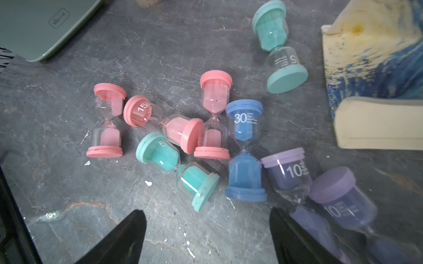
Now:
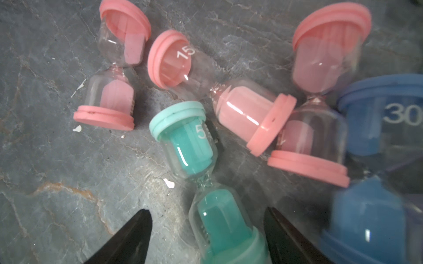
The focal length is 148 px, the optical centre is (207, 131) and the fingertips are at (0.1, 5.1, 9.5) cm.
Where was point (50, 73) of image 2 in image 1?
[65, 131]
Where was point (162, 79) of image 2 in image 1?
[134, 123]
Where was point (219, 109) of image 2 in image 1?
[165, 132]
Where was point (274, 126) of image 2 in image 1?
[189, 136]
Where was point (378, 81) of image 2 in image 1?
[230, 104]
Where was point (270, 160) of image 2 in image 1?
[194, 153]
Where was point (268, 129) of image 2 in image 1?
[187, 138]
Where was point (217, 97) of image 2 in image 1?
[164, 126]
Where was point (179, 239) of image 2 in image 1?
[158, 215]
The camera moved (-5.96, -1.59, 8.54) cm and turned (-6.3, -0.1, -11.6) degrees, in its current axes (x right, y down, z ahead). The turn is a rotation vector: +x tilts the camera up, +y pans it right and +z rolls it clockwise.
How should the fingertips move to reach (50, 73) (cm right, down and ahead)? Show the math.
In image 1: (65, 131)
Lens distortion: small
Corrected for the turn = (65, 131) rotated by (6.3, 0.1, 11.6) degrees = (68, 86)
Parallax in x = 68 − 50 = 18 px
Pixels from centre = 68 − 207 = -139 px
Depth = (focal length × move right − pixels from centre × move ahead) ÷ parallax = (148 × (-5.96) − (-139) × 8.54) ÷ 18 = (-882.08 − (-1187.06)) ÷ 18 = 304.98 ÷ 18 = 16.9 cm
Right of the camera ≈ -18.0 cm
Down from the camera ≈ -6.2 cm
From the fingertips = (right, down, depth) − fingertips = (-18.0, -6.2, 16.9) − (0.1, 5.1, 9.5) = (-18.1, -11.3, 7.4) cm
Would the fingertips close on that exact spot? no
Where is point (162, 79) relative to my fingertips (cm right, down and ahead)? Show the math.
In image 1: (134, 123)
Lens distortion: small
Corrected for the turn = (134, 123) rotated by (6.3, 0.1, 11.6) degrees = (138, 92)
Parallax in x = 138 − 162 = -24 px
Pixels from centre = 138 − 207 = -69 px
Depth = (focal length × move right − pixels from centre × move ahead) ÷ parallax = (148 × (-5.96) − (-69) × 8.54) ÷ (-24) = (-882.08 − (-589.26)) ÷ (-24) = -292.82 ÷ (-24) = 12.2 cm
Right of the camera ≈ -3.7 cm
Down from the camera ≈ -4.0 cm
From the fingertips = (right, down, depth) − fingertips = (-3.7, -4.0, 12.2) − (0.1, 5.1, 9.5) = (-3.8, -9.1, 2.7) cm
Would the fingertips close on that exact spot? no
